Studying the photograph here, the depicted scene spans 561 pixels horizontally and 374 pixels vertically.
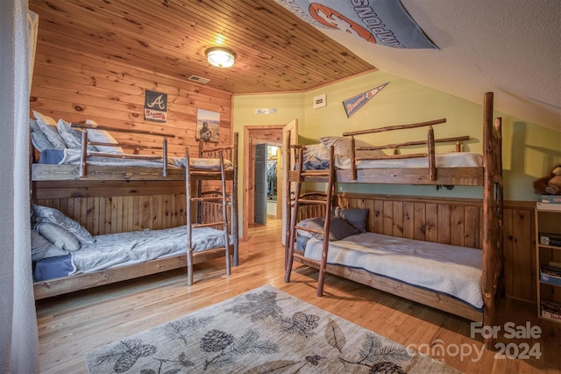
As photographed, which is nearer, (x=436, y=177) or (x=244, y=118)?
(x=436, y=177)

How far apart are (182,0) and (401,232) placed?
350 centimetres

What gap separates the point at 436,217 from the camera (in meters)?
3.05

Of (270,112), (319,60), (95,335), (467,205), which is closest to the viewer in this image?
(95,335)

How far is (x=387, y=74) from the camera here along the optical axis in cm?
355

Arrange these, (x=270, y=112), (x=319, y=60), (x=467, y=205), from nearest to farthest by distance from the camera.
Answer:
(x=467, y=205), (x=319, y=60), (x=270, y=112)

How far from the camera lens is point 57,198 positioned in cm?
304

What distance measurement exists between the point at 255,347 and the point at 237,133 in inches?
97.6

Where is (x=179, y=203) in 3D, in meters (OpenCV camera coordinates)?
(-1.63, 0.26, 4.08)

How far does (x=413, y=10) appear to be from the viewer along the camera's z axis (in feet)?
3.46

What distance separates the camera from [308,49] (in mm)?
3170

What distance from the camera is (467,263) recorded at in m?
2.14

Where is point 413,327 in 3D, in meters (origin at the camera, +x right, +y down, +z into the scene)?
(1.06, 1.12, 2.03)

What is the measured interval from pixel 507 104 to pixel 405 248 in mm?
1571

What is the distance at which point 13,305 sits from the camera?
1077 millimetres

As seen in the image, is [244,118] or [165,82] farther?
[244,118]

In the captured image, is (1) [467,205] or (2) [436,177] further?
(1) [467,205]

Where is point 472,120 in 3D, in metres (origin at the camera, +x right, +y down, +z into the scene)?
(2.13, -0.73, 2.82)

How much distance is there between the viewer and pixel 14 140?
1026mm

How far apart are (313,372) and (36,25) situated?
8.63 ft

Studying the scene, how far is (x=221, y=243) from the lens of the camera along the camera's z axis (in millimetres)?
3291

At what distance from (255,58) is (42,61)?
2.51m

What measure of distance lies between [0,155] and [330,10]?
64.8 inches
